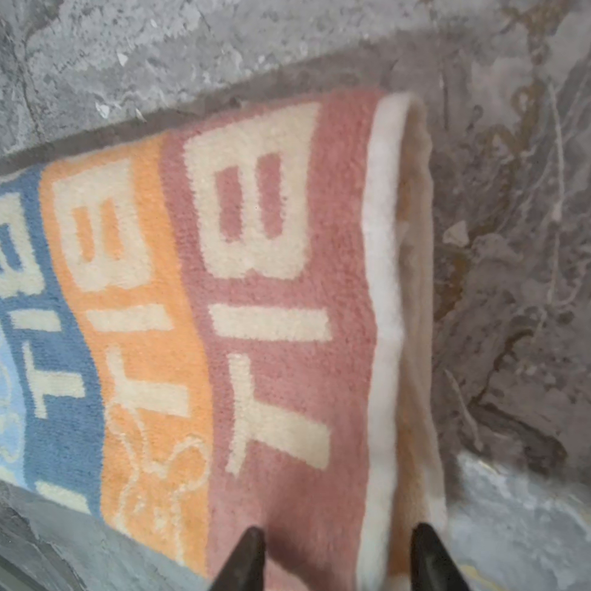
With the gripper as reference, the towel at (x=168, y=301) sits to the left.
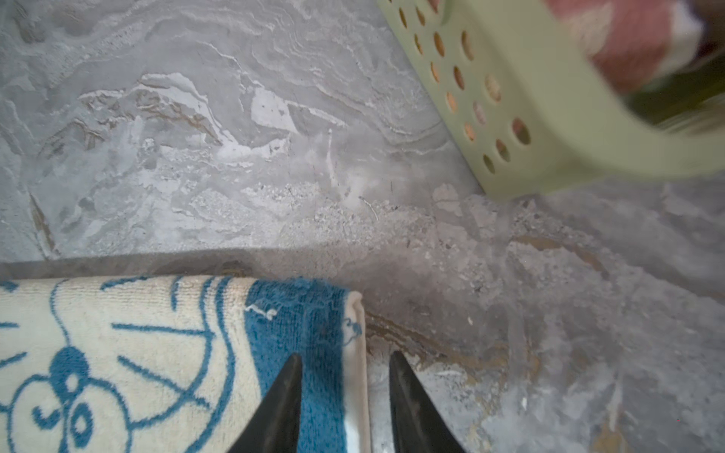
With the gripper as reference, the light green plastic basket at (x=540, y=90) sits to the right.
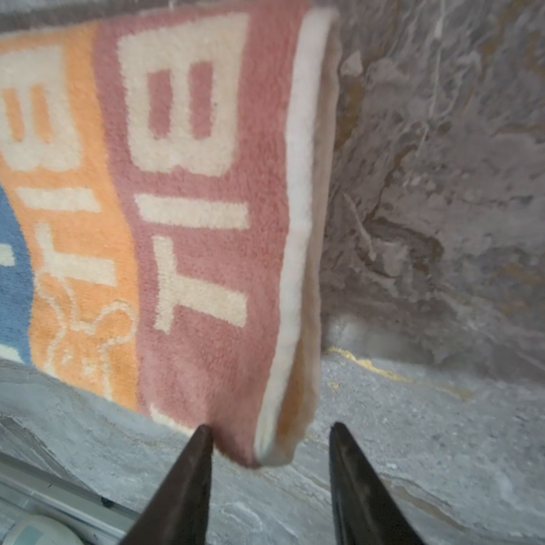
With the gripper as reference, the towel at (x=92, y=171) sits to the left.
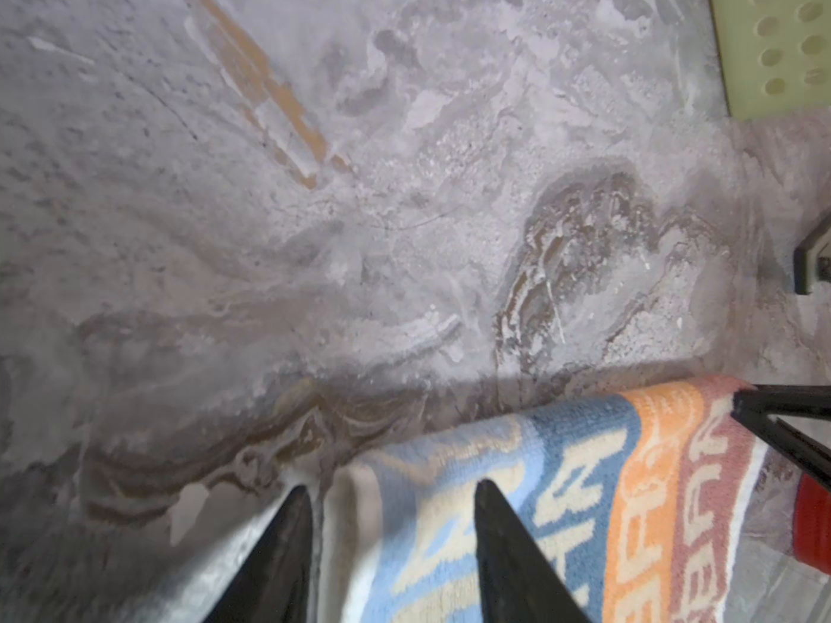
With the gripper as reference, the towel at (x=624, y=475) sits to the right.
